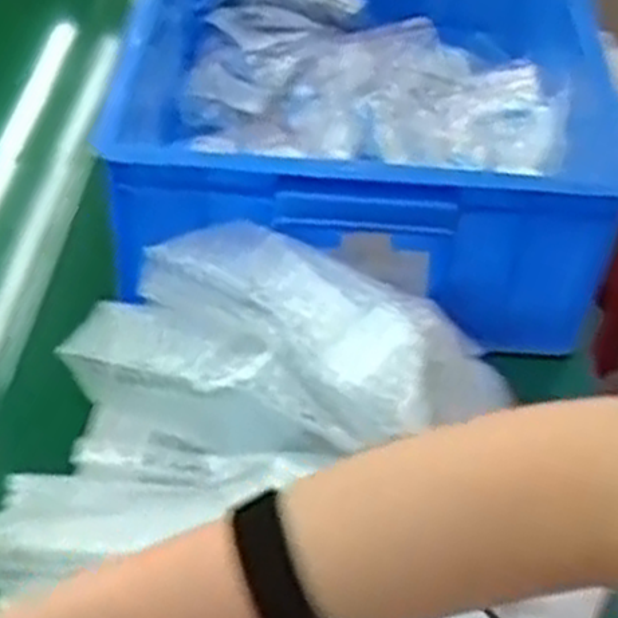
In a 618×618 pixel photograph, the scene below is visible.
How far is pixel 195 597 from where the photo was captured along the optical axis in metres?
0.372

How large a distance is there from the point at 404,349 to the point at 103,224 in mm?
237

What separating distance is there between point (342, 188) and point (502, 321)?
171 mm

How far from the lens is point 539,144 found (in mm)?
829

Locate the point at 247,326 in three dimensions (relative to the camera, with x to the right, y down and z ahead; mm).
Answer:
(-34, 9, 596)

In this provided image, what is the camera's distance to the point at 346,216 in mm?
672

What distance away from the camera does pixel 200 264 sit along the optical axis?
0.612 meters

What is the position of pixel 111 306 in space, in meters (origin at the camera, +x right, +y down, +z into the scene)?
(-0.126, -0.002, 0.687)

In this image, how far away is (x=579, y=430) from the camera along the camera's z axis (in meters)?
0.348

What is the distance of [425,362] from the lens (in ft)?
1.836

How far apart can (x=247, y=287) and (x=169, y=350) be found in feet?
0.256

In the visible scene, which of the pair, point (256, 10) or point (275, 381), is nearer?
point (275, 381)

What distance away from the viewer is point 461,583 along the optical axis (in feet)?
1.248

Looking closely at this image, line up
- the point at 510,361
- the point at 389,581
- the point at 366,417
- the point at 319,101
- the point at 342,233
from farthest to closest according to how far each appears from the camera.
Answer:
1. the point at 319,101
2. the point at 510,361
3. the point at 342,233
4. the point at 366,417
5. the point at 389,581

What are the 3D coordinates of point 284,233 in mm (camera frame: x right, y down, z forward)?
(-15, -48, 676)

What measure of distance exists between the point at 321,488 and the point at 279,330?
0.700 feet

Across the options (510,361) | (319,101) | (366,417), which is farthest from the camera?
(319,101)

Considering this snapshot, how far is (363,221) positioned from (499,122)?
0.231 meters

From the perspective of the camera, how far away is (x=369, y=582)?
1.248 ft

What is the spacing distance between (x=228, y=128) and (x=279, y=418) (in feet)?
1.294

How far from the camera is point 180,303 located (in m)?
0.624

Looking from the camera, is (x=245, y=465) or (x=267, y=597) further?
(x=245, y=465)

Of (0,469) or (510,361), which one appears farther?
(510,361)
